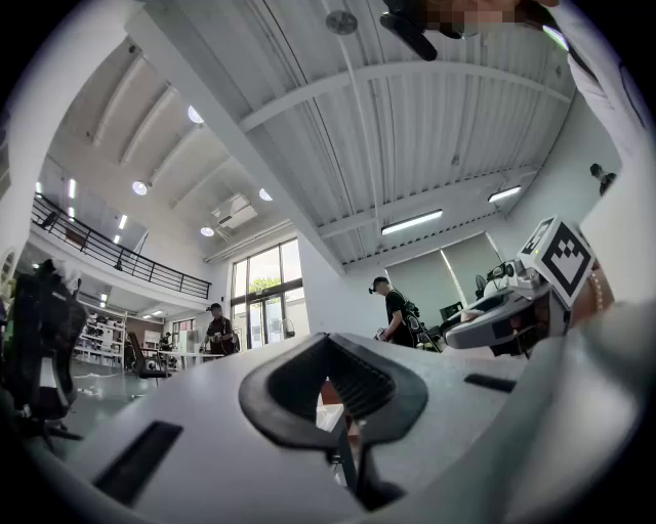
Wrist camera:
Hey, which is nearer the camera, the surface at (379, 238) or the surface at (255, 287)?
=> surface at (379, 238)
Compared with the surface at (199, 261), is the surface at (358, 198) farther from the camera? (yes/no)
=> no
How far is the surface at (388, 184) from where the picture was taken? I need it in meters. Number only.
=> 2.18
